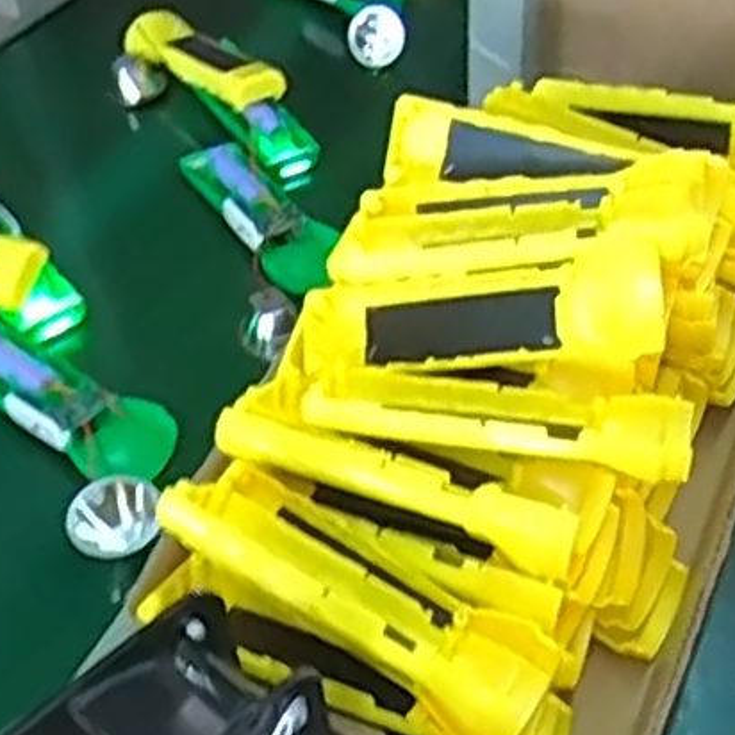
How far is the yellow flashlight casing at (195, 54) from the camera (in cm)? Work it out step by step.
Edges: (130, 22), (281, 100)
Real size ≈ 12.6 cm
Size in pixels = sqrt((281 - 130)^2 + (100 - 22)^2) = 170 px
Focal length ≈ 1070 px
Depth = focal length * real size / size in pixels = 1070 * 12.6 / 170 = 79.3 cm
